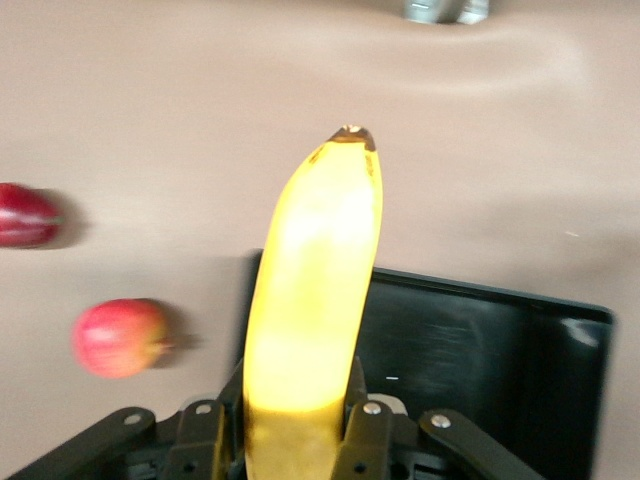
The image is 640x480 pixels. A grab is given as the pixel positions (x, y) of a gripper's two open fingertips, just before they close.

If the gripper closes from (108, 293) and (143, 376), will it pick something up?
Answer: Yes

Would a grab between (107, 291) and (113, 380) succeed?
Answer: Yes

